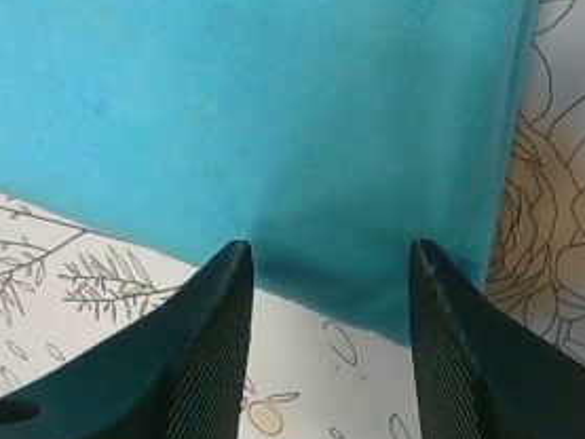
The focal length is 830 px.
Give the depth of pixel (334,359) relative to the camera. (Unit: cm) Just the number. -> 17.8
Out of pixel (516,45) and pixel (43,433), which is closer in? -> pixel (43,433)
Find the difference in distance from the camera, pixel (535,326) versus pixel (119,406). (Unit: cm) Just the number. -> 7.2
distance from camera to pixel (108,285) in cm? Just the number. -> 20.4
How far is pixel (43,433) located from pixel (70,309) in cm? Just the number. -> 15.2
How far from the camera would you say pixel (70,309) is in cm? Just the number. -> 21.6
